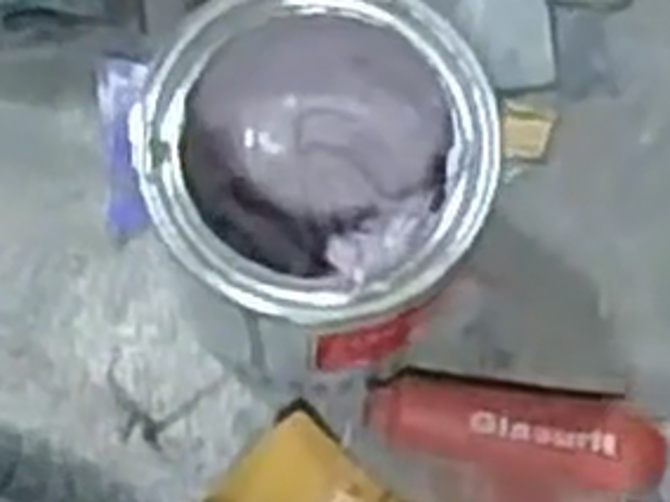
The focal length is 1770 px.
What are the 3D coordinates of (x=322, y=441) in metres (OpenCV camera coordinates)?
(-0.004, 0.066, 0.610)

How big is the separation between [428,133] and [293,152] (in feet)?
0.17

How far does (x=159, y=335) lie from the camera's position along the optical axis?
62.5 centimetres

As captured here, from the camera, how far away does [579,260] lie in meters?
0.63

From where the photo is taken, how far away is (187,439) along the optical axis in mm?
616

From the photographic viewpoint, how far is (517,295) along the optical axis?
2.058ft

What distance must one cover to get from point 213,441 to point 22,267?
0.304 ft

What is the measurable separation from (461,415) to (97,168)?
157mm

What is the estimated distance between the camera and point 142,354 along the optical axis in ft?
2.05

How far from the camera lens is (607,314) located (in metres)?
0.63

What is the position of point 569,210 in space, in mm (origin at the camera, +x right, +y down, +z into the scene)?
(84, -14, 637)

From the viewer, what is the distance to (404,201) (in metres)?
0.60

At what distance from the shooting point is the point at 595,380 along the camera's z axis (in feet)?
2.04

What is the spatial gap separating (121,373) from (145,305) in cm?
2.5

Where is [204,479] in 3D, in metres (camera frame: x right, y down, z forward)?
(-0.045, 0.079, 0.610)

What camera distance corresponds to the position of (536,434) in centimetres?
59.8

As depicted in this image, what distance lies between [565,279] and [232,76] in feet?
0.45
